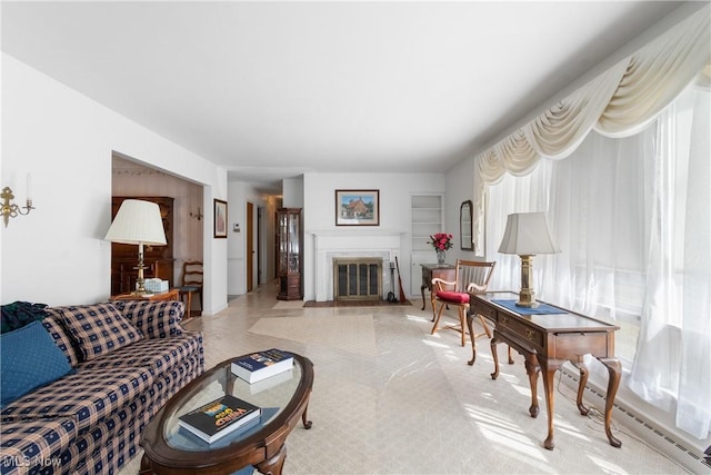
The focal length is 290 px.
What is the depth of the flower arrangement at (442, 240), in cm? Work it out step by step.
Edge pixels: (428, 242), (452, 242)
Real size ≈ 38.6 cm
Apparent size = 452 − 428 = 24 px
Depth = focal length × real size / apparent size = 290 × 38.6 / 24 = 466.4 cm
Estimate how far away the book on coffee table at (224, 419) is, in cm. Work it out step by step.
Edge pixels: (178, 423), (260, 409)
Real size ≈ 35.5 cm
Apparent size = √((260 − 178)² + (423 − 409)²) = 83 px
Depth = focal length × real size / apparent size = 290 × 35.5 / 83 = 124.0 cm
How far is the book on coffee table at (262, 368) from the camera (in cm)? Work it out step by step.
Edge pixels: (233, 374), (295, 355)
Real size ≈ 38.1 cm
Apparent size = √((295 − 233)² + (374 − 355)²) = 65 px
Depth = focal length × real size / apparent size = 290 × 38.1 / 65 = 170.0 cm
